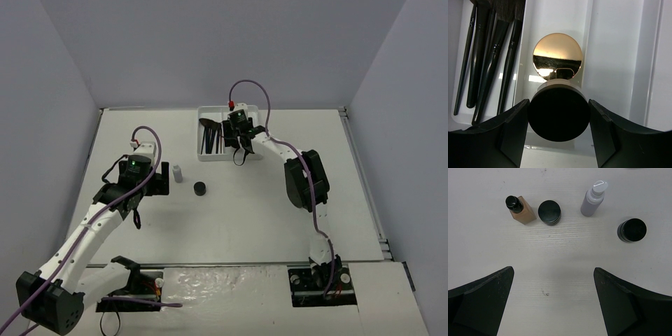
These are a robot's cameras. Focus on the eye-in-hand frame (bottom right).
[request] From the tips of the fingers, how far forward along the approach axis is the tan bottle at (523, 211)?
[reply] 12.3 centimetres.
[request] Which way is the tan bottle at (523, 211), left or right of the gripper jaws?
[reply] Left.
